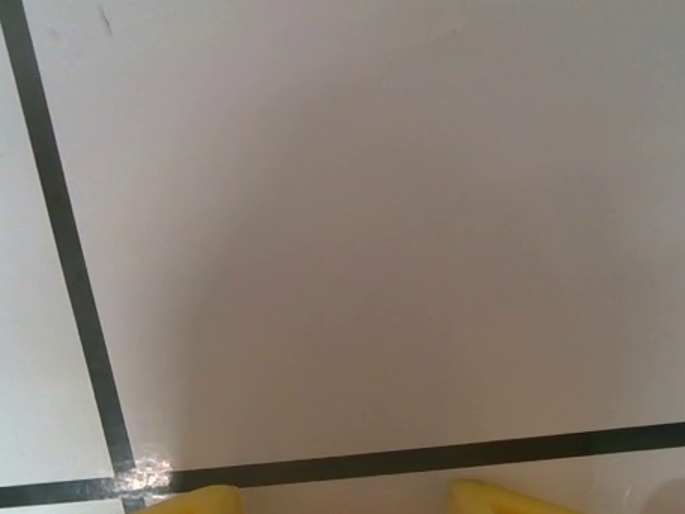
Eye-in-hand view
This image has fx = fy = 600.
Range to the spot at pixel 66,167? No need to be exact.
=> Roughly 87 mm.
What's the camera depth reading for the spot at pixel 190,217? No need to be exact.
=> Roughly 86 mm.
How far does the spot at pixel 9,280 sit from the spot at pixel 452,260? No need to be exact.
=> Roughly 67 mm.
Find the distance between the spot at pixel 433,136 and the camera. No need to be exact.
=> Roughly 82 mm.
